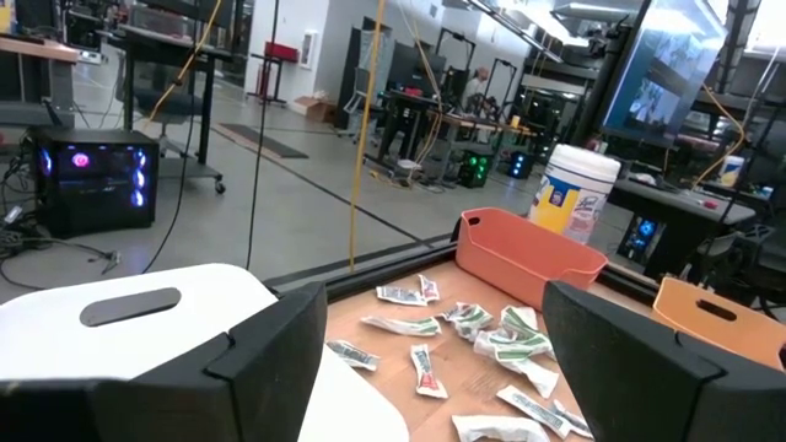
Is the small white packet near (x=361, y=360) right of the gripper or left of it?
From what I can see, left.

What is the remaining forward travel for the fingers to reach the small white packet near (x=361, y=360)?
About 18.5 cm along the axis.

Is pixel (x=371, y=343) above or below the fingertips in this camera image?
Pixel (x=371, y=343) appears below the fingertips in the camera image.

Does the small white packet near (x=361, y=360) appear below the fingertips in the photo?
Yes.

